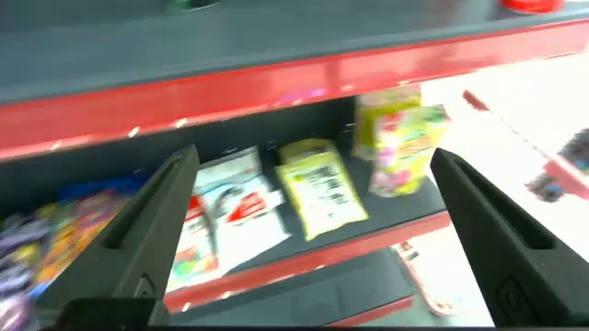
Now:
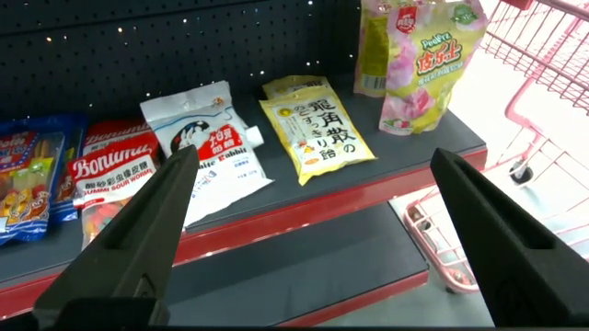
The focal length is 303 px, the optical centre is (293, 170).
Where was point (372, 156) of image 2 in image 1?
[365, 217]
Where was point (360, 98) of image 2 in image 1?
[357, 161]
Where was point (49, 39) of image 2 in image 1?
hidden
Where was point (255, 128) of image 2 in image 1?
[276, 191]
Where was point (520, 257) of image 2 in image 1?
on the gripper
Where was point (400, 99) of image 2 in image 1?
[387, 173]
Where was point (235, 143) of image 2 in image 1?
[260, 207]
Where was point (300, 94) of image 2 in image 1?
[310, 160]
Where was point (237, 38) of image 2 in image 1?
[263, 118]
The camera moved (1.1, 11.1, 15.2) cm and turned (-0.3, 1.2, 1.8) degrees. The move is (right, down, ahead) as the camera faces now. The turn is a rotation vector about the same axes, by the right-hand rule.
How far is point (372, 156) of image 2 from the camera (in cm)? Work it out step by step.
Same point in image 1: (365, 217)
Lens distortion: small
Without the rotation = (365, 217) rotated by (0.3, -1.2, -1.8) degrees = (360, 213)
Parallax in y = 213 - 156 = 57 px
Pixels from centre = 213 - 170 = 43 px
Depth = (focal length * move down - pixels from centre * move ahead) / parallax = (303 * 11.1 - 43 * 15.2) / 57 = (3363.3 - 653.6) / 57 = 2709.7 / 57 = 47.5 cm
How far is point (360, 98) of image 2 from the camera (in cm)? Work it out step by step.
Same point in image 1: (357, 161)
Lens distortion: small
Without the rotation = (357, 161) rotated by (0.3, -1.2, -1.8) degrees = (350, 158)
Parallax in y = 158 - 98 = 60 px
Pixels from centre = 158 - 170 = -12 px
Depth = (focal length * move down - pixels from centre * move ahead) / parallax = (303 * 11.1 - (-12) * 15.2) / 60 = (3363.3 - (-182.4)) / 60 = 3545.7 / 60 = 59.1 cm
